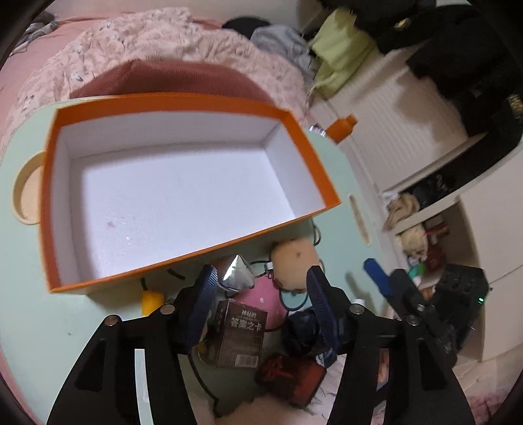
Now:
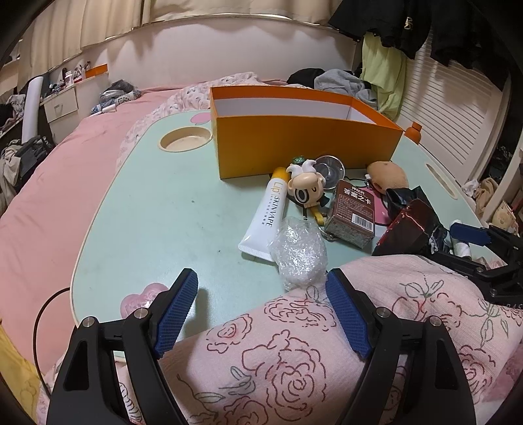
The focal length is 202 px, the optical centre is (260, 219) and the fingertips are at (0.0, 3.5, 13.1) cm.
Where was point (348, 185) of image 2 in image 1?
[238, 308]
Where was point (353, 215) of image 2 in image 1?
[237, 357]
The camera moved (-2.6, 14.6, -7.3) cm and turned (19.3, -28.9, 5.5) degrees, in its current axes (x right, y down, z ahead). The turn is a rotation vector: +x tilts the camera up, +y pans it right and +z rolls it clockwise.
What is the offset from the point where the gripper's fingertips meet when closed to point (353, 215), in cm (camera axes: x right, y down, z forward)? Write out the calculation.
Same point in image 1: (237, 357)
Lens distortion: too large to triangulate
Depth ≈ 15.0 cm
Right of the camera ≈ 7.4 cm
Down from the camera ≈ -0.3 cm
Offset = (right, down, depth) - fingertips = (7.4, -0.3, 15.0) - (0.0, 3.5, 13.1) = (7.4, -3.8, 1.9) cm
Would closing now pinch that exact spot? no
